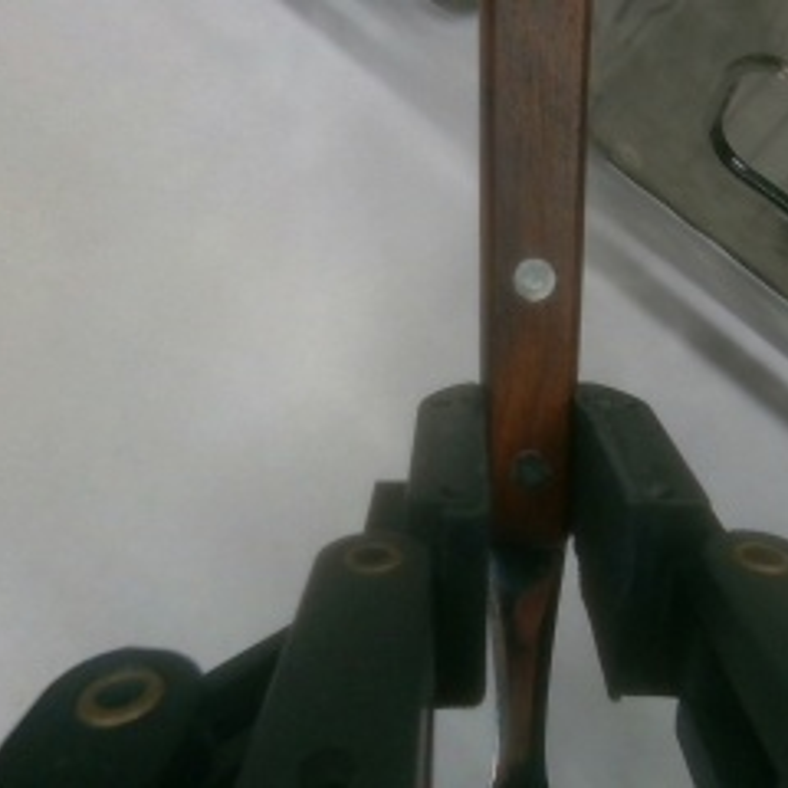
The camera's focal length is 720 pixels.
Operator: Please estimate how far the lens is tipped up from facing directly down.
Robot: About 14 degrees
